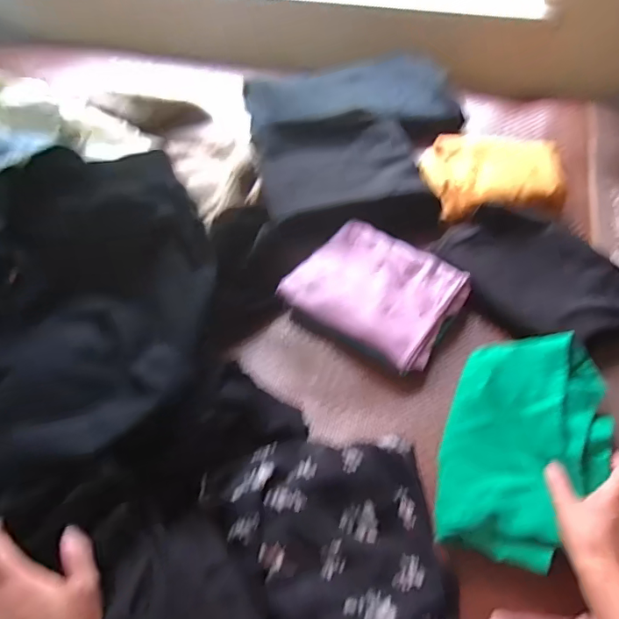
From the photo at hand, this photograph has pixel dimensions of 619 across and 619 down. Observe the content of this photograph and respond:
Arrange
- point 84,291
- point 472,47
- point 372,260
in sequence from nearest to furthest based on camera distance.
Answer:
1. point 84,291
2. point 372,260
3. point 472,47

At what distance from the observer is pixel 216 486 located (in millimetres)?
525

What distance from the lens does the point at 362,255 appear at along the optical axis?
707 mm

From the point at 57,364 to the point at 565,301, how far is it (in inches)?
24.61

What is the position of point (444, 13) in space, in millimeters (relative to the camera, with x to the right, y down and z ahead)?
(291, -625, 1049)

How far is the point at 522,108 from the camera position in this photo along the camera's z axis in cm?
93.8

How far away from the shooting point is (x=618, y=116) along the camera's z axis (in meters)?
0.865

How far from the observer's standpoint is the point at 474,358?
0.610 metres

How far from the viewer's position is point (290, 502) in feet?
1.594

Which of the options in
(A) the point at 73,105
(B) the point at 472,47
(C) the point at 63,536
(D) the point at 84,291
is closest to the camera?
(C) the point at 63,536

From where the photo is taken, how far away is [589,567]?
38.7cm

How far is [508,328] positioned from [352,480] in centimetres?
31.7

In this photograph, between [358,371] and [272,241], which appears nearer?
[358,371]

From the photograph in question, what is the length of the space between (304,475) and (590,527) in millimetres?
279

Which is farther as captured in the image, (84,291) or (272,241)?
(272,241)

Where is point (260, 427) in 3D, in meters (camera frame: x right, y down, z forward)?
(-0.053, 0.138, 0.575)

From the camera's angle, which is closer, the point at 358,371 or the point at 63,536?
the point at 63,536

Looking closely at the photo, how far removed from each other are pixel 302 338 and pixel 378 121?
41.1 cm

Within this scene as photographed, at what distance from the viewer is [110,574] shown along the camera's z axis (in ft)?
1.479

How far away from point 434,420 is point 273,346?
0.238 meters

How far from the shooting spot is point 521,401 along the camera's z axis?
0.547 meters

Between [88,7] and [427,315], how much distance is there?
1153 millimetres

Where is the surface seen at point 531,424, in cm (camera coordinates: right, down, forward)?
(25.4, 13.1, 52.5)
